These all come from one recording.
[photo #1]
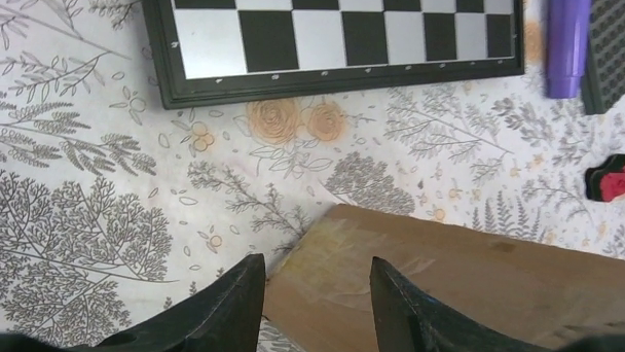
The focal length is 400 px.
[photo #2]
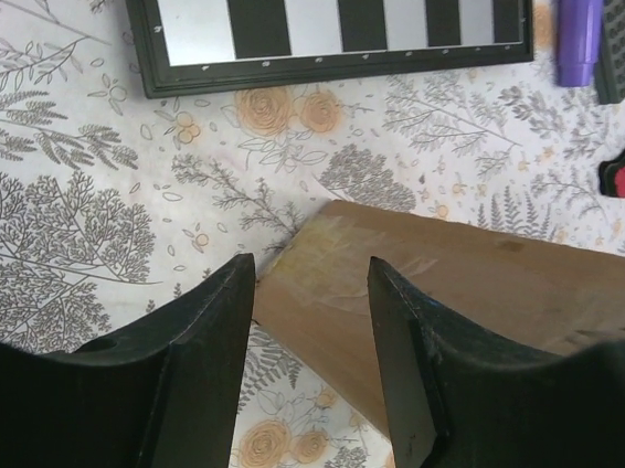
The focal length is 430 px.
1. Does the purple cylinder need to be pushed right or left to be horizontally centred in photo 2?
Left.
